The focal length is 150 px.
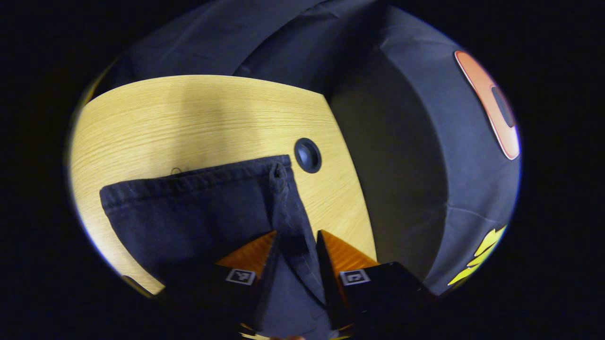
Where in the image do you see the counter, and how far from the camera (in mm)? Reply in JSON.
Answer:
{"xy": [189, 117], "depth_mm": 131}

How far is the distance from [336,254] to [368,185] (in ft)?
0.852

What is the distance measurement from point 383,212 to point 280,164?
0.261 m

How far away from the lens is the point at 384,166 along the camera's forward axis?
10.62 inches

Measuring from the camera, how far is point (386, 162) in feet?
0.856

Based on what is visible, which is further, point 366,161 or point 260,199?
point 366,161

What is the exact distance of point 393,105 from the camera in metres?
0.204

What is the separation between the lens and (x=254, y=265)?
0.252 feet

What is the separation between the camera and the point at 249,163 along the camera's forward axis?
0.165 meters

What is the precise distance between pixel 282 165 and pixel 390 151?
20.2 centimetres

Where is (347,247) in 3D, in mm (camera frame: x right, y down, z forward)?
(36, 67, 103)

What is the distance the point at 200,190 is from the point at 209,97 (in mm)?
140

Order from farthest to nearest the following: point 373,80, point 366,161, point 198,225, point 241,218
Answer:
point 366,161, point 373,80, point 241,218, point 198,225

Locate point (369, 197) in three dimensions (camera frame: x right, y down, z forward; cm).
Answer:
(15.7, 6.6, 32.5)

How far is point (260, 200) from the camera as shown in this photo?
0.161 meters

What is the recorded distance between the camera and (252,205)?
152mm

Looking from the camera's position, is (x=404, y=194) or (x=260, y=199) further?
(x=404, y=194)

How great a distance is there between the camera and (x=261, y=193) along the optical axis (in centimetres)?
16.4

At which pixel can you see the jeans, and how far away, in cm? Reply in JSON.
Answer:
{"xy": [198, 208], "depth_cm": 11.1}
